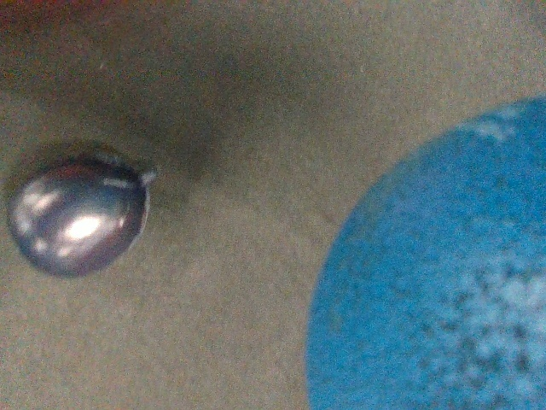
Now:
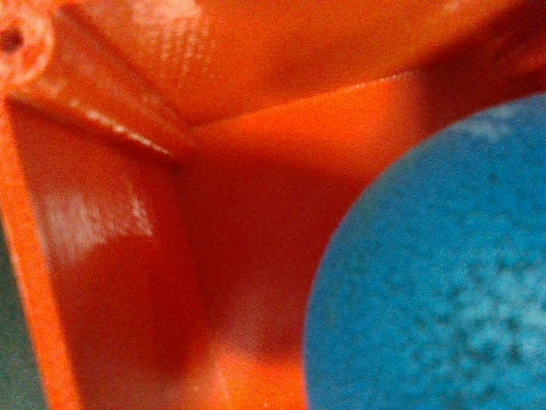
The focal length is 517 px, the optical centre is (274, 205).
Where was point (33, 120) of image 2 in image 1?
out of view
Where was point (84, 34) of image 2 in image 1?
out of view
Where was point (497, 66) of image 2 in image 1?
out of view
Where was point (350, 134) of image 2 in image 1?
out of view
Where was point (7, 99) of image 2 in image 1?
out of view
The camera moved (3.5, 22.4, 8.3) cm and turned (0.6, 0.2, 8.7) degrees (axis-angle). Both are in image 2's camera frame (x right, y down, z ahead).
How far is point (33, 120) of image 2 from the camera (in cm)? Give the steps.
In image 1: out of view, so can't triangulate
Depth by eye ~ 6.3 cm
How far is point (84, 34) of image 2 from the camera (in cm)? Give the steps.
In image 1: out of view, so can't triangulate
Depth by eye ~ 6.2 cm
